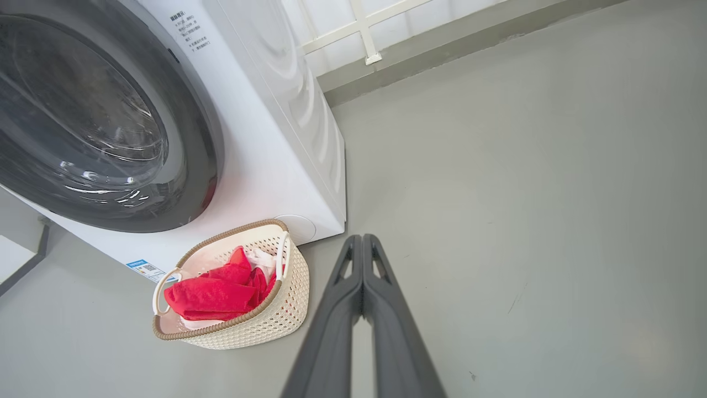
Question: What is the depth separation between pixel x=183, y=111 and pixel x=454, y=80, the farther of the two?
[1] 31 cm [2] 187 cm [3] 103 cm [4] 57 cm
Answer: 4

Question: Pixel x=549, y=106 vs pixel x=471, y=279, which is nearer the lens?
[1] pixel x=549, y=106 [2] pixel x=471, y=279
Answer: 2

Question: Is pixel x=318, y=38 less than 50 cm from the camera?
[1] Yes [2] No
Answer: 2

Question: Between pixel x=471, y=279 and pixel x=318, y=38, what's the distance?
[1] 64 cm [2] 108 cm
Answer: 2

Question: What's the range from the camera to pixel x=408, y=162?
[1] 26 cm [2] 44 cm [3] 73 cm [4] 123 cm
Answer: 3

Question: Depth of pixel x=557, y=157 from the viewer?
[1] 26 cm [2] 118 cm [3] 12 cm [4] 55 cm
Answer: 4

